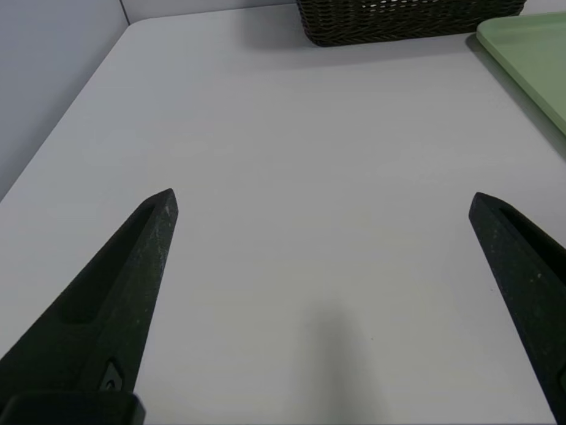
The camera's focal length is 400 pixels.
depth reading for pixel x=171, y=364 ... 19.4 centimetres
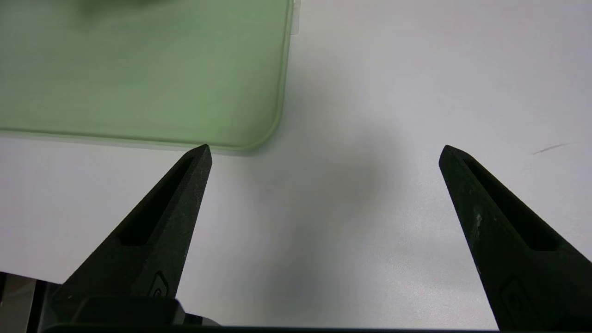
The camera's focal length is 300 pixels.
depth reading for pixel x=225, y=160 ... 26.4 centimetres
